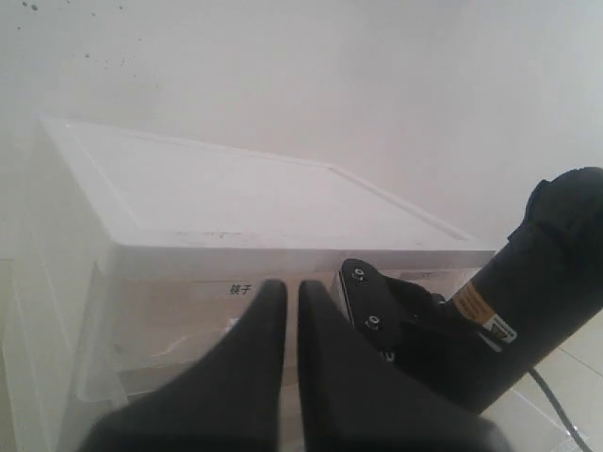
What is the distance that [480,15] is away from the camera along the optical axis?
0.74 metres

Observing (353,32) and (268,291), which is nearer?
(268,291)

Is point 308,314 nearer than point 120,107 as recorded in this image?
Yes

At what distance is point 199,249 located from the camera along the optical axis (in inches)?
9.29

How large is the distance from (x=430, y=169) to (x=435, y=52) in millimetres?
196

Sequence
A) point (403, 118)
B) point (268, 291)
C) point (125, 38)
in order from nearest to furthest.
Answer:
point (268, 291) → point (125, 38) → point (403, 118)

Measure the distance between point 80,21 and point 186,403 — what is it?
56.2cm

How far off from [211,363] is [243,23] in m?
0.59

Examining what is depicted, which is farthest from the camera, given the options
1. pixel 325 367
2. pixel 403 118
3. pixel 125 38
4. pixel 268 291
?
pixel 403 118

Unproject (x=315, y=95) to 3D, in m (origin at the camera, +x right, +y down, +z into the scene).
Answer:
(0.023, -0.163, 0.689)

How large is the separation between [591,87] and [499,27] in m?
0.18

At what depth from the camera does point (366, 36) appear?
2.276 feet

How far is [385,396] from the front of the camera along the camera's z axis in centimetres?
6.1

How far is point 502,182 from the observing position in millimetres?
869

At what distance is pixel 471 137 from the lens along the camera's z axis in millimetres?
817

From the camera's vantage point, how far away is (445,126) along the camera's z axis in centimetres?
79.7

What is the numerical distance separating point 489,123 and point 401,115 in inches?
6.72

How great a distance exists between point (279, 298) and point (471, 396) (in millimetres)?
185

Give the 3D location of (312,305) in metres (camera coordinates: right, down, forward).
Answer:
(0.003, 0.021, 0.097)

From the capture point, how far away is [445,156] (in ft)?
2.67

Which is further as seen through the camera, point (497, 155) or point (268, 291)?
point (497, 155)

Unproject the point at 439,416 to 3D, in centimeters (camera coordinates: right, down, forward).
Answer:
(1.6, 2.4, 5.4)

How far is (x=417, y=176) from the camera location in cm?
81.7
